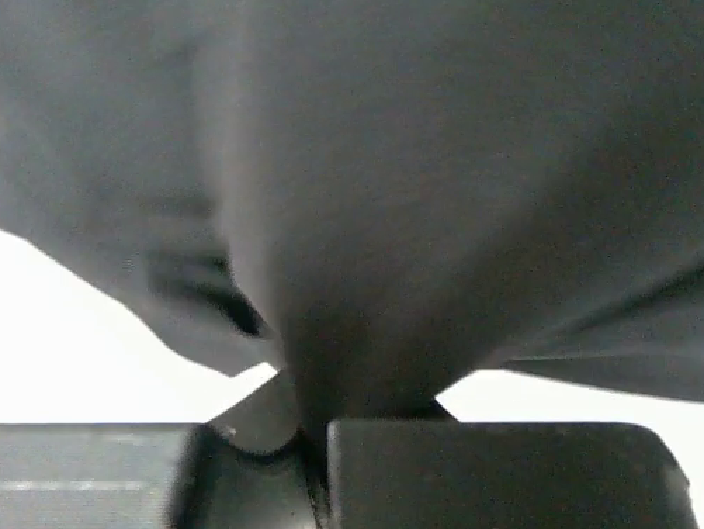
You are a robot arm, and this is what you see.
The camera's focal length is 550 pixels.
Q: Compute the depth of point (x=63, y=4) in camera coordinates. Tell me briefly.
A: The camera is separated from point (x=63, y=4) by 14.7 centimetres.
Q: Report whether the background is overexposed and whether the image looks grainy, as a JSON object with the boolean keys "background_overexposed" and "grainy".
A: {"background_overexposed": true, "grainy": true}
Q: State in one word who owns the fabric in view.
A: Unknown
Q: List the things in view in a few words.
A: Dark cloth, black gripper jaws, bright white background
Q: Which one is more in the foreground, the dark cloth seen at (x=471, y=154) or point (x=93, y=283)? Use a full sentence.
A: Between the dark cloth seen at (x=471, y=154) and point (x=93, y=283), the one more in the foreground is the dark cloth seen at (x=471, y=154).
